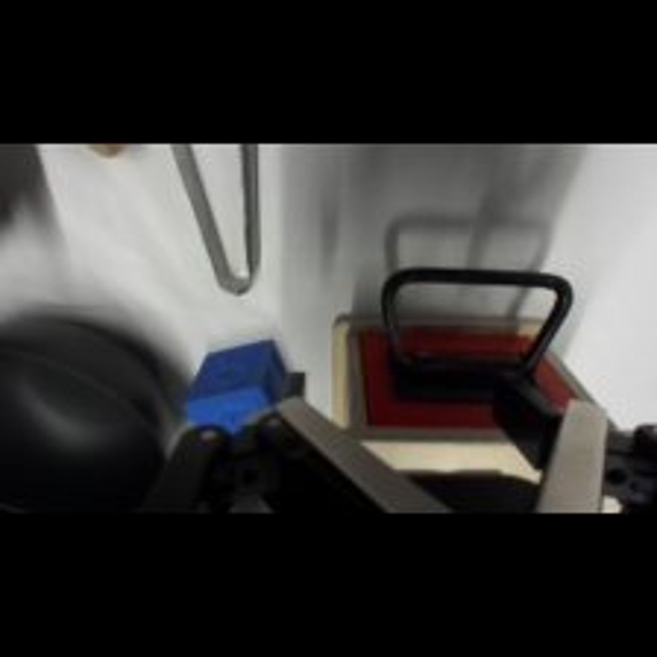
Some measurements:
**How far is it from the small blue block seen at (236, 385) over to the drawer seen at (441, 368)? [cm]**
12.9

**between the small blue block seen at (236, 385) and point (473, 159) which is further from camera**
small blue block seen at (236, 385)

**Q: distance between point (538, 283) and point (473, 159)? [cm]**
7.6

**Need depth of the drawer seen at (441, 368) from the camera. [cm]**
20.2

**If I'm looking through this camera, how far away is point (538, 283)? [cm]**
18.6

